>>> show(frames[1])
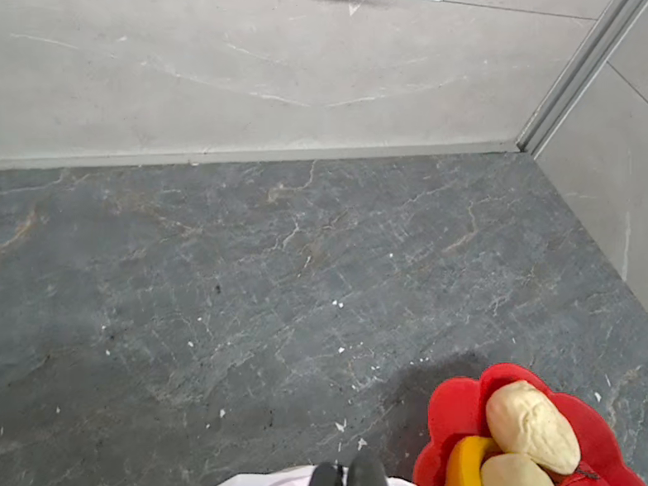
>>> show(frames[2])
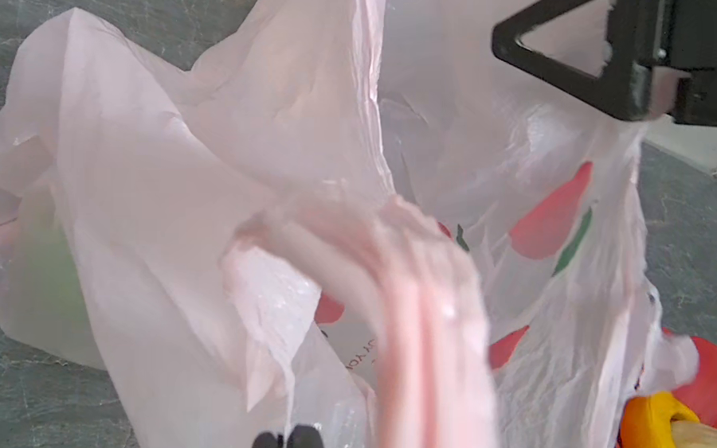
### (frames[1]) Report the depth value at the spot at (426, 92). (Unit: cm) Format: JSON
{"answer_cm": 79.2}

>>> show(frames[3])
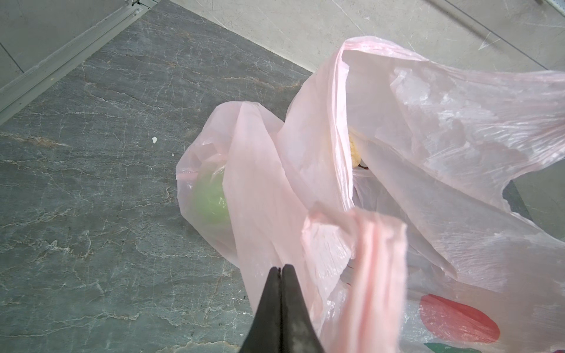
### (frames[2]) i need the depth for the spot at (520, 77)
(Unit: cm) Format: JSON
{"answer_cm": 26.3}

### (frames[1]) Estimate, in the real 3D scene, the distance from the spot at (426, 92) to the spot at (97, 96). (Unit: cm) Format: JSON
{"answer_cm": 44.2}

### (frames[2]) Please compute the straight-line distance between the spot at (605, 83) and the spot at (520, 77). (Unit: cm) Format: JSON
{"answer_cm": 4.3}

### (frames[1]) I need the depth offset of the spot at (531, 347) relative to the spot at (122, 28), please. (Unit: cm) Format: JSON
{"answer_cm": 12.9}

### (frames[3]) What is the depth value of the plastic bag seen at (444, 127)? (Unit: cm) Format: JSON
{"answer_cm": 15.0}

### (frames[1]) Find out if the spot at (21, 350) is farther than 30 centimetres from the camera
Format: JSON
{"answer": true}

